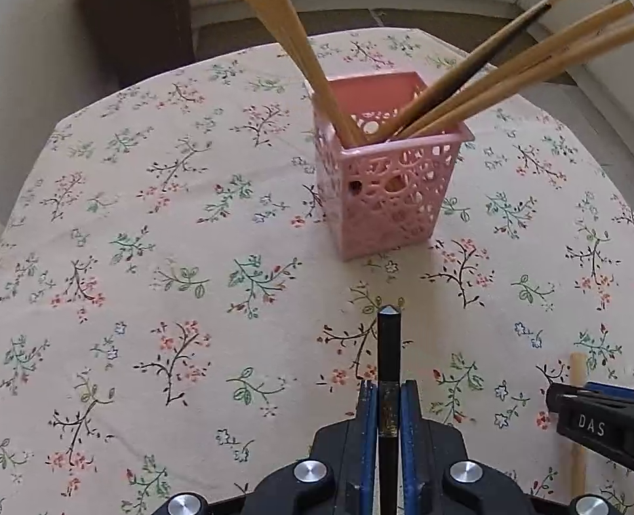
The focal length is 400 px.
| the pink perforated holder near <392, 181> camera depth | 225 mm |
| measured depth of the black chopstick near <389, 355> | 120 mm |
| range the round table near <130, 273> to the spot at <604, 124> | 1062 mm |
| which nearer the spot at <410, 173> or the round table near <130, 273> | the spot at <410, 173> |
| viewer distance to the spot at <604, 124> | 800 mm |
| far object the spot at <297, 392> vs the spot at <156, 132> | the spot at <156, 132> |
